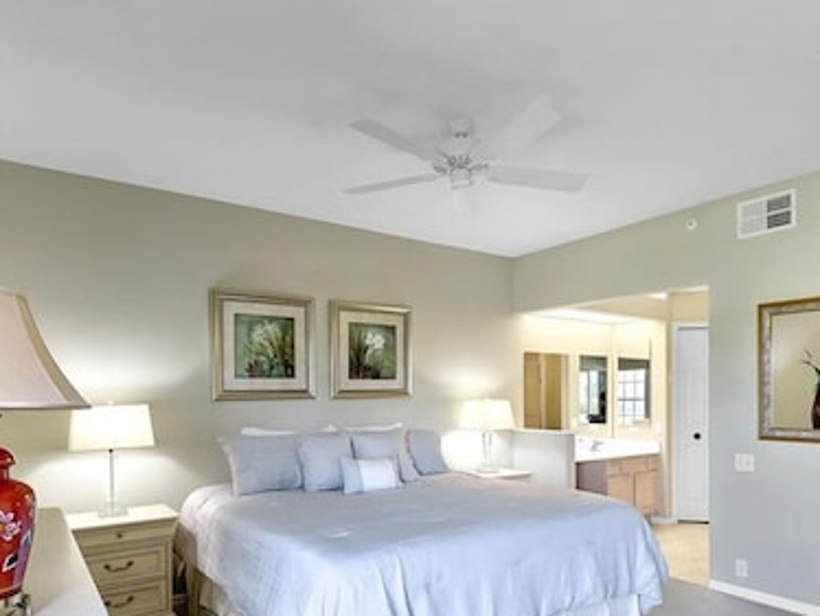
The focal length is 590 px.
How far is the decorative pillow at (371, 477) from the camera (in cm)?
382.6
